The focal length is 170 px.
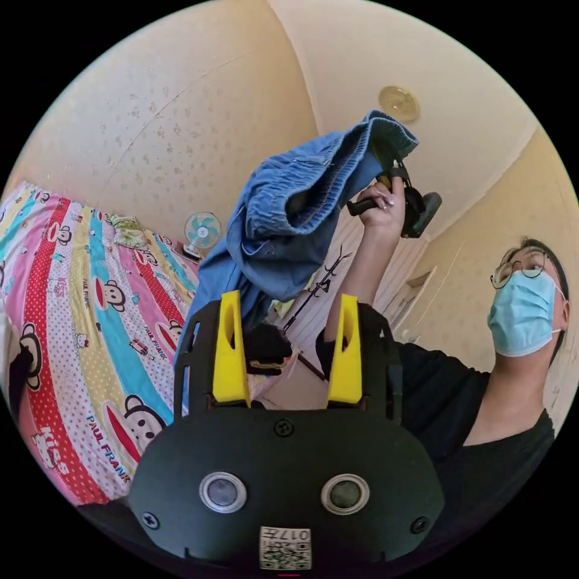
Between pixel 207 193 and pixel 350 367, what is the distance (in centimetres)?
184.2

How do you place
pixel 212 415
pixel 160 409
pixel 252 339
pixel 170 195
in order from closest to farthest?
pixel 212 415 → pixel 160 409 → pixel 252 339 → pixel 170 195

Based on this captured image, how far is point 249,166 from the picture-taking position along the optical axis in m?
1.470

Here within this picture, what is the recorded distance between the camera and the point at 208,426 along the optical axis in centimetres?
4.4

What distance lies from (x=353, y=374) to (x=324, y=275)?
2.378 m

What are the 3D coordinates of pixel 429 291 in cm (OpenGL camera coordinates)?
(134.8, 4.3, -133.3)

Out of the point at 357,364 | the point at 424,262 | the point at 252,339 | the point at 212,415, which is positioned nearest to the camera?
the point at 212,415

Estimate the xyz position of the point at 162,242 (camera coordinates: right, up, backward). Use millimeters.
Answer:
(-1099, 456, -1173)

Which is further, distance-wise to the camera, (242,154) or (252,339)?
(242,154)

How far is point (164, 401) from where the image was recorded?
0.345 metres

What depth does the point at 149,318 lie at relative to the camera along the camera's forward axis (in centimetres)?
55.3

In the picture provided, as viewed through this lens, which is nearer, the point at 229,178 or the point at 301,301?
the point at 229,178

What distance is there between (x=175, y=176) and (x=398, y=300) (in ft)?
10.024

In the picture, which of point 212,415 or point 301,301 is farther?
point 301,301

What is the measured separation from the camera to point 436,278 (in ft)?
4.346

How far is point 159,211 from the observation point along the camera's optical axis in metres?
1.100

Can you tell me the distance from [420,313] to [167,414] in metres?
1.754

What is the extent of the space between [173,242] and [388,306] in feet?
9.295

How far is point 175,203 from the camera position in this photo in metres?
1.172

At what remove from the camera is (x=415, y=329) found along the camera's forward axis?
3.764ft

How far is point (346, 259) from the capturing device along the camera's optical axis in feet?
7.813

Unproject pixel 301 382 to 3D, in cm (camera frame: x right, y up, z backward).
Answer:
(15.2, -116.2, -211.4)

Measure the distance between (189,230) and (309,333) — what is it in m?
2.072
